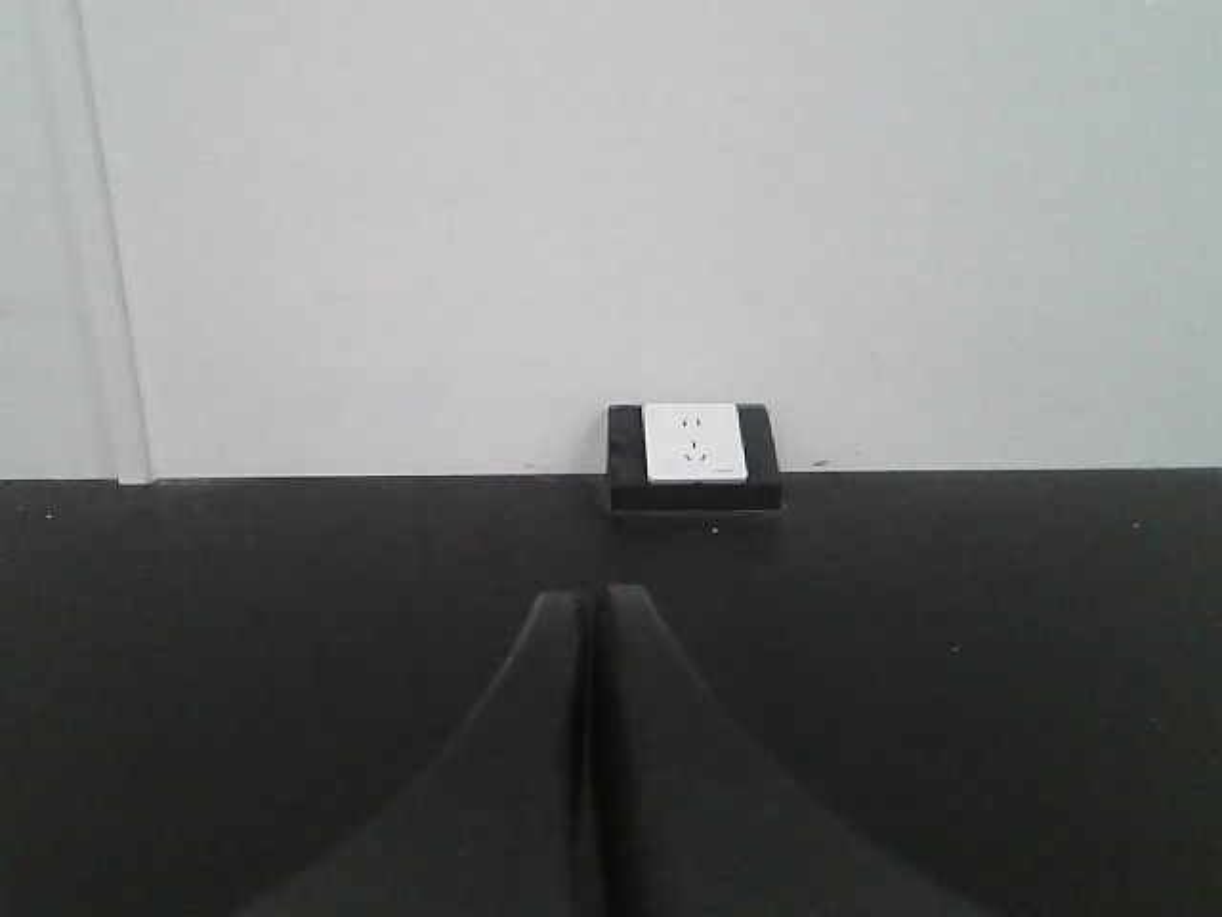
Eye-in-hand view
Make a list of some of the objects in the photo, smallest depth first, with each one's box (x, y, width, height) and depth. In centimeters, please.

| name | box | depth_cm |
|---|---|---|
| black outlet box | [607, 405, 176, 109] | 79.4 |
| white power outlet | [642, 403, 105, 80] | 82.1 |

